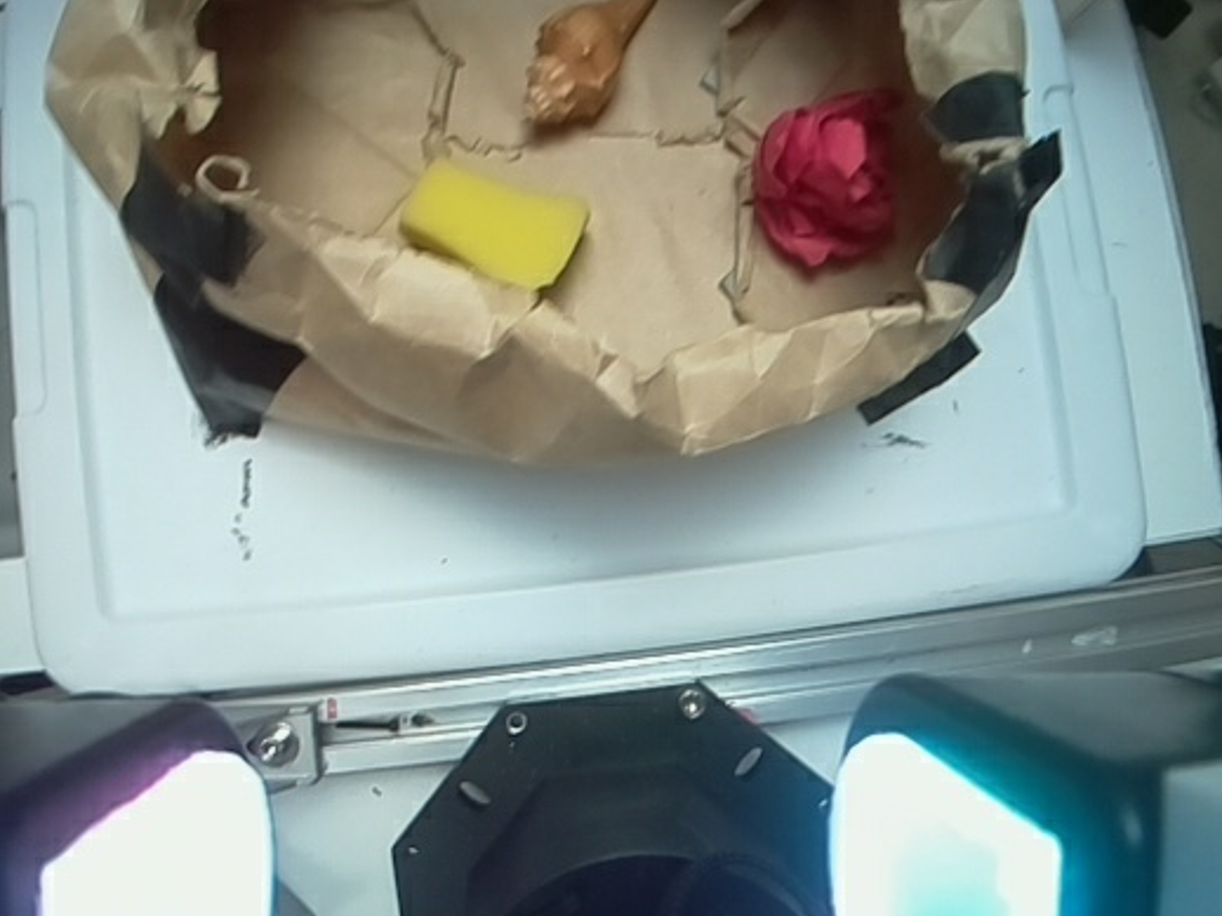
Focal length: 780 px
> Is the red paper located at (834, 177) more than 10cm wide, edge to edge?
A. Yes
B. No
B.
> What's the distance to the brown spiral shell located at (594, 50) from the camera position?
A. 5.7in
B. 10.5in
B.
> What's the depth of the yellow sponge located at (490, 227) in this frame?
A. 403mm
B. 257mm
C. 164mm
B.
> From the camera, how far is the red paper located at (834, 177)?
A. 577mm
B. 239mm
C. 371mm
B.
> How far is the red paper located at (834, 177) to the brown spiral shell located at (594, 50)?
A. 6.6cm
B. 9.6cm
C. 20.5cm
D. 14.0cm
B.
